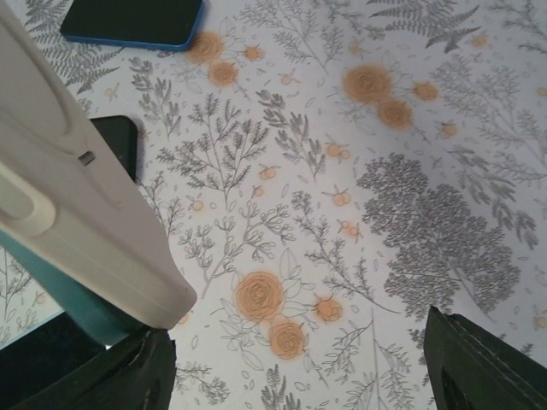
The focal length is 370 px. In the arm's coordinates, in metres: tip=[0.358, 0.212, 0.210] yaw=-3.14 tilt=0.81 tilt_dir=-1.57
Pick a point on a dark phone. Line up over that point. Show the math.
Dark phone: at (27, 366)
Spot straight below the gripper: (310, 345)
Offset right in the image ≈ -0.216 m
Offset up in the image ≈ -0.018 m
Image right, in the arm's axes = (cos(yaw), sin(yaw)) = (cos(-3.14), sin(-3.14)) = (-1.000, -0.002)
Image up, in the arm's axes = (-sin(yaw), cos(yaw)) = (0.002, -1.000)
Move = offset right · image right + offset up · image up = -0.216 · (-1.000, -0.002) + (-0.018) · (0.002, -1.000) = (0.216, 0.018) m
Goal = tip + move = (0.358, 0.212) + (0.216, 0.018) = (0.574, 0.230) m
Distance to move = √(0.216² + 0.018²) = 0.217 m
Lined up already (within 0.02 m)? 0.217 ≥ 0.02, so no
